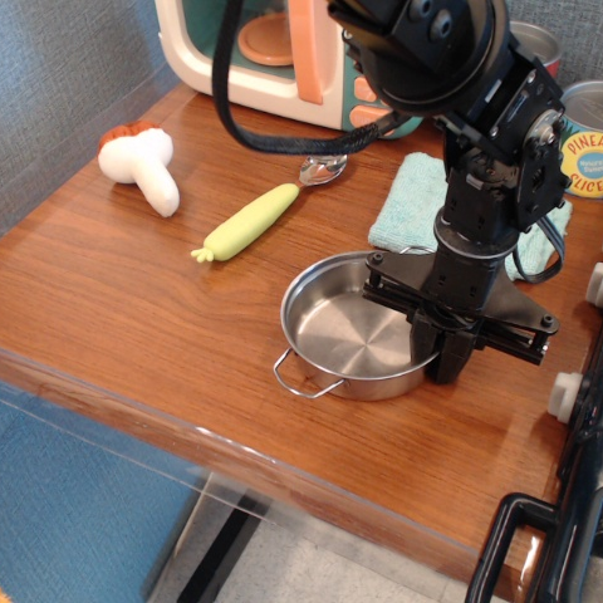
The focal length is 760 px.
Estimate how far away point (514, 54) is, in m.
0.269
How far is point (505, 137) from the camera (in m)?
0.285
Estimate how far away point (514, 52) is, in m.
0.268
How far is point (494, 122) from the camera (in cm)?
27.9
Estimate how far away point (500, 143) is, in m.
0.285
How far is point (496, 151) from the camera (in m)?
0.288
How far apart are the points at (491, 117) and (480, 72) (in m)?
0.045
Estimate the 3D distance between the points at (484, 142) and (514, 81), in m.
0.025
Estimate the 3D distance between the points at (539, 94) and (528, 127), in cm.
1.3
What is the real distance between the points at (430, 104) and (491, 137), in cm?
4.5
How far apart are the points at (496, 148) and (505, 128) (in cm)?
0.9
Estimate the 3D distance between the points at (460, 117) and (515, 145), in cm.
3.4
